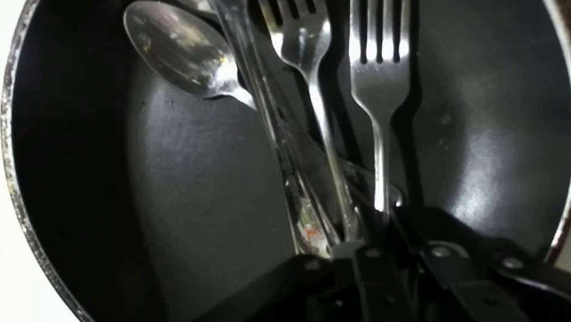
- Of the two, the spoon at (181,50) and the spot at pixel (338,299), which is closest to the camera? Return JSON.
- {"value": "spot at pixel (338,299)"}
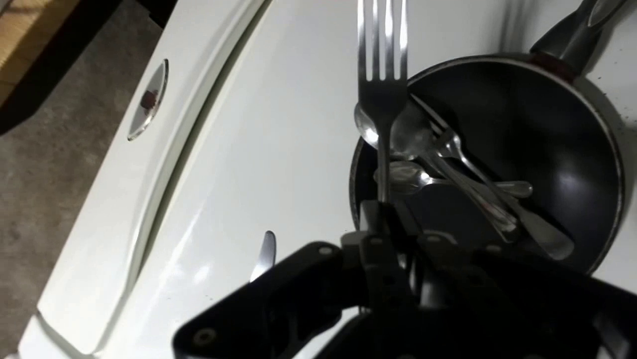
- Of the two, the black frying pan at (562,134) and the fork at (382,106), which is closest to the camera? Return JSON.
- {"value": "fork"}
